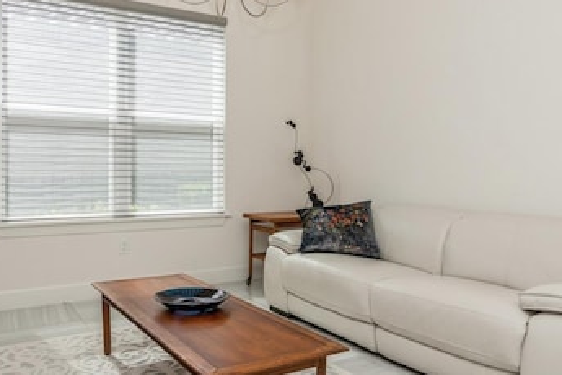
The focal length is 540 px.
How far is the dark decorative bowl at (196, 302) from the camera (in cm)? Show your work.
Edges: (155, 296), (228, 296)
Physical size ≈ 35.0 cm
Size in pixels = 228 − 155 = 73 px
Distance = focal length × physical size / size in pixels = 540 × 35.0 / 73 = 258.9 cm
